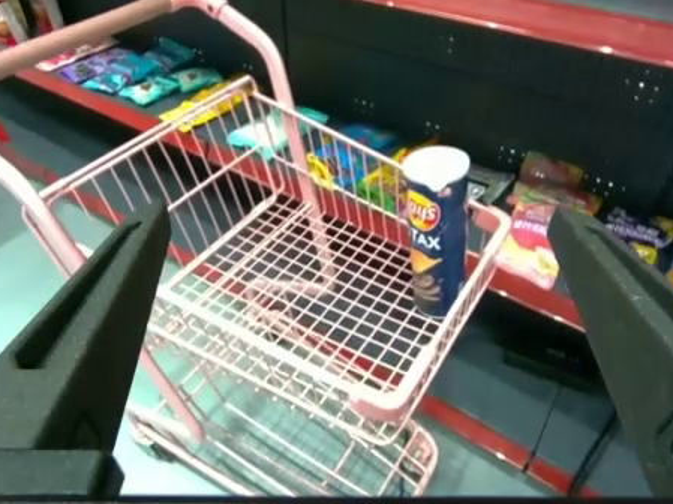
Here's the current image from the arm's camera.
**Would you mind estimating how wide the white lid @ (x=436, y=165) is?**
about 2.7 inches

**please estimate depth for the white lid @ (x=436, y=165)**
about 20.1 inches

